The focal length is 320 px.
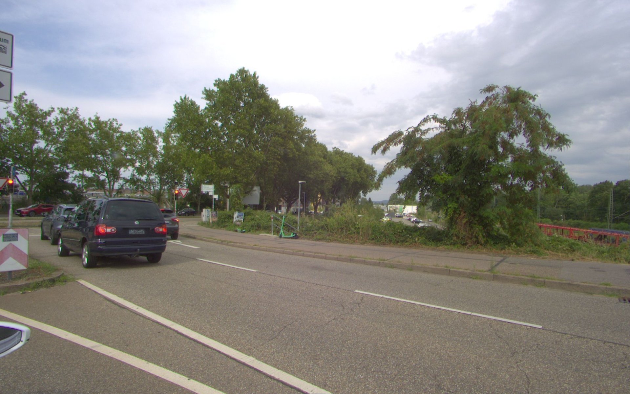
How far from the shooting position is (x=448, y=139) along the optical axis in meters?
10.8

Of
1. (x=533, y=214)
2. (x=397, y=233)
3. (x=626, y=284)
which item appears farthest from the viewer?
(x=397, y=233)

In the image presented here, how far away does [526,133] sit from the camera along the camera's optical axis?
32.0 feet

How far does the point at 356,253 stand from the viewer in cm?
1111

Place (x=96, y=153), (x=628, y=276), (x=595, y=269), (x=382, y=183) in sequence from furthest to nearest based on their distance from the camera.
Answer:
(x=96, y=153), (x=382, y=183), (x=595, y=269), (x=628, y=276)

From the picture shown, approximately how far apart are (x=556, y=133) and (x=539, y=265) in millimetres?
3650

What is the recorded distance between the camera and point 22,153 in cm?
3975

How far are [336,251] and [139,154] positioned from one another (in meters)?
56.3

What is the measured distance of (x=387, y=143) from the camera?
14817 mm

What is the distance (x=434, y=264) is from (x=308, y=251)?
4564mm

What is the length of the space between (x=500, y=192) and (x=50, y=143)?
54.3 metres

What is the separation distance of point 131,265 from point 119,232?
42.7 inches

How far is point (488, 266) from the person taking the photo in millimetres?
8583

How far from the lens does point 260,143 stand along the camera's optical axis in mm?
45929

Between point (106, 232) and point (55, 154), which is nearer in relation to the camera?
point (106, 232)

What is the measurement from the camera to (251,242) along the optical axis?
15.0 m

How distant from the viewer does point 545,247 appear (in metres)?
10.7

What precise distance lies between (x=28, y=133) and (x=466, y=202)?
1918 inches

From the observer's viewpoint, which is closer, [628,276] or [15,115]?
[628,276]

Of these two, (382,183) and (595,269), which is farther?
(382,183)

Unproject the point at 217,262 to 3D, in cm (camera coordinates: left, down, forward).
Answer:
(281, 165, 925)

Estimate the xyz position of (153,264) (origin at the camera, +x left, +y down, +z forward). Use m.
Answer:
(4.35, 1.58, 8.66)

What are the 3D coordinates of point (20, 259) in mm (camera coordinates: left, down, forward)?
(5499, 1007, 6010)
